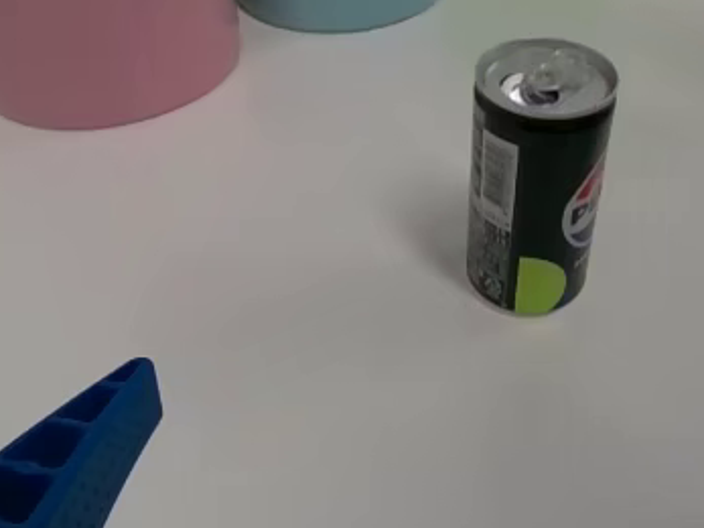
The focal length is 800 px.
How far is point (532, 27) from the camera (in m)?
0.53
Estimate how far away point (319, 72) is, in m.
0.48
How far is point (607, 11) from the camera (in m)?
0.55
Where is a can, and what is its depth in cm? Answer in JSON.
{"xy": [538, 126], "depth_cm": 27.4}
